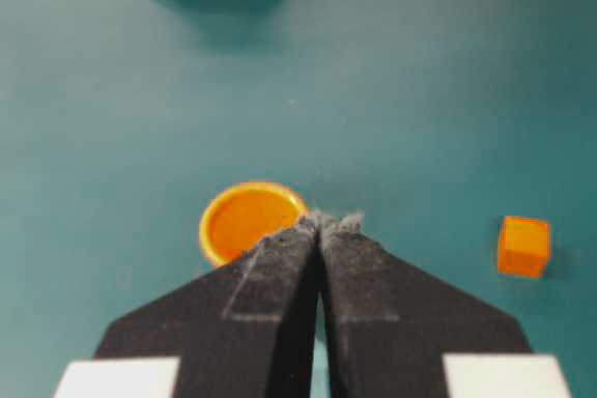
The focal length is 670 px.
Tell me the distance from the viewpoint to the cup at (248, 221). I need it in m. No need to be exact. 0.39 m
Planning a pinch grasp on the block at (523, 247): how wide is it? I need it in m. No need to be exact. 0.03 m
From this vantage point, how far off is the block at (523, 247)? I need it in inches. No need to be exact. 16 in
